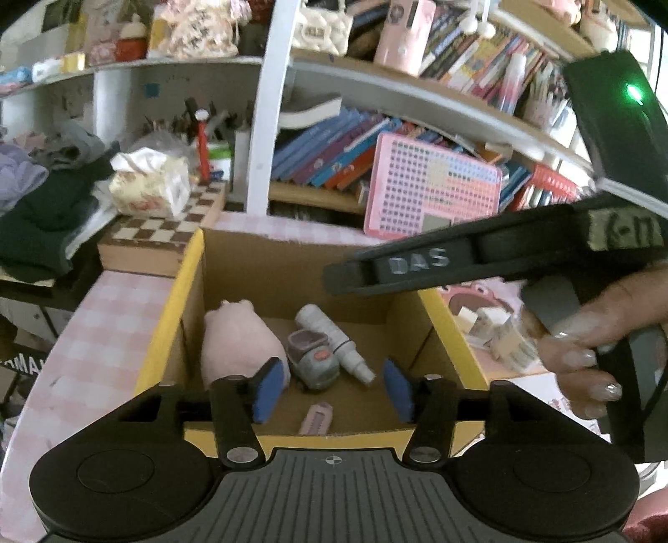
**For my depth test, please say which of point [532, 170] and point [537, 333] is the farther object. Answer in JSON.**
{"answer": "point [532, 170]"}

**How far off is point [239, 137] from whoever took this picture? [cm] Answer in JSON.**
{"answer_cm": 57.3}

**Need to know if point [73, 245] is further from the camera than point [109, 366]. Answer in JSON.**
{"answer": true}

